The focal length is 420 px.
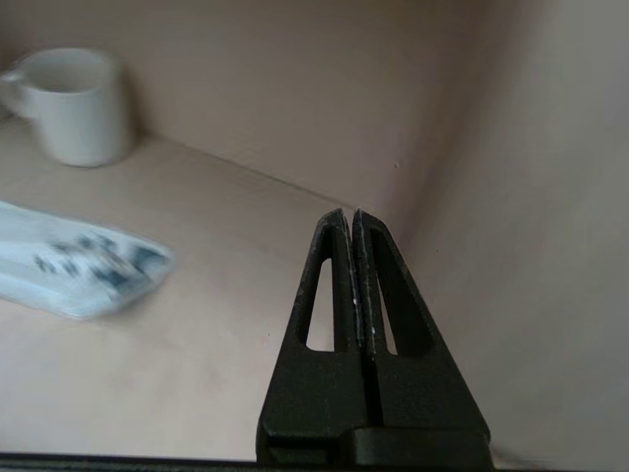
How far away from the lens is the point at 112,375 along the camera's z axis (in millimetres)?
326

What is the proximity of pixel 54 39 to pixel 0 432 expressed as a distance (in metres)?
0.419

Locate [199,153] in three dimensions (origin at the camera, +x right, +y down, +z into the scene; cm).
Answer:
(-14.3, -10.3, 52.9)

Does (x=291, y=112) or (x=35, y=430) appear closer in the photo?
(x=35, y=430)

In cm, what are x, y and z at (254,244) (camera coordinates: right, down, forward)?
(-6.0, 0.9, 42.7)

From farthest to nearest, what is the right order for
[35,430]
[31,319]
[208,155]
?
[208,155] → [31,319] → [35,430]

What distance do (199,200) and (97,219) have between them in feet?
0.353

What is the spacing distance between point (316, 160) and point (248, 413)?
279mm

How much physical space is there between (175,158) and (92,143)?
0.300ft

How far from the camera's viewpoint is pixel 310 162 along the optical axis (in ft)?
1.590

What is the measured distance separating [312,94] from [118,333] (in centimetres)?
28.6

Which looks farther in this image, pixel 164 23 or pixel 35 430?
pixel 164 23

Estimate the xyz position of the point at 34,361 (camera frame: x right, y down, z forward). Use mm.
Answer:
(-221, 99, 330)

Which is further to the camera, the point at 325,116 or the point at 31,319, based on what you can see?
the point at 325,116

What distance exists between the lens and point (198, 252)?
1.364ft

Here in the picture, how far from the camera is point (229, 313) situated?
370 millimetres

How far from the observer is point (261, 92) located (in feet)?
1.465

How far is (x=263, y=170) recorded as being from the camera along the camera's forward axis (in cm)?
51.1

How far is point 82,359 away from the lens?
1.095 feet

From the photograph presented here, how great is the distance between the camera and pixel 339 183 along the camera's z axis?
48.8cm

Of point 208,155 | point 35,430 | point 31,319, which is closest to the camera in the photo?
point 35,430

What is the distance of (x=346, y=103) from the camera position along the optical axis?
1.388ft

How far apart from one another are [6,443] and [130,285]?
0.474 ft
